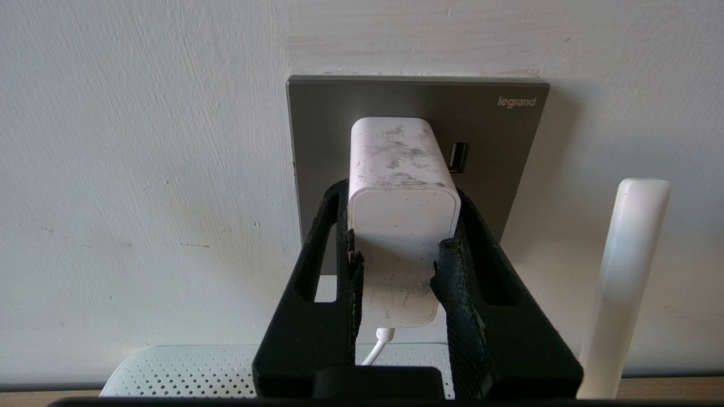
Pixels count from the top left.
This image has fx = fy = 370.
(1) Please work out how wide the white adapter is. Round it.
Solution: 1 in
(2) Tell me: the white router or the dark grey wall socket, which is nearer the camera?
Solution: the dark grey wall socket
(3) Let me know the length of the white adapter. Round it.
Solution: 3 in
